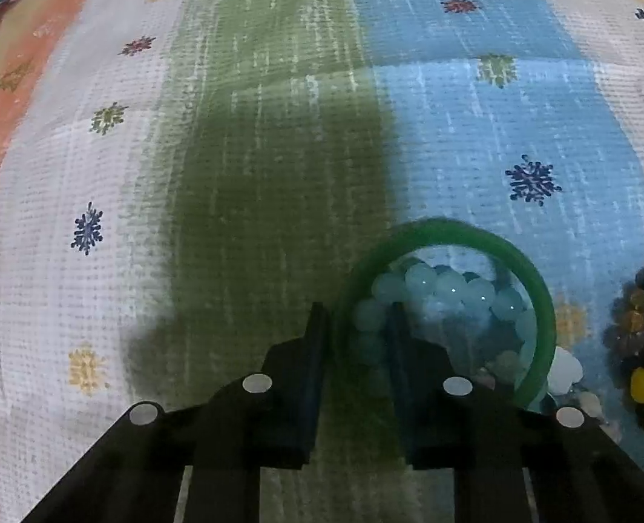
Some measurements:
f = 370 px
Is pixel (100, 109) more in the foreground than pixel (488, 237)? Return a boolean. Answer: False
Is pixel (476, 279) more in the foreground than pixel (120, 144)? Return a boolean. Answer: True
Is pixel (313, 517) more in the foreground than pixel (159, 180)? Return a boolean. Answer: True
Pixel (619, 430) closer than 4.2 cm to the lens? Return a boolean. Answer: False
Find the distance between pixel (313, 517) and pixel (120, 144). In cm, please. Answer: 17.1
Work out how far pixel (476, 279) is from pixel (159, 180). In cm, please. Answer: 12.8
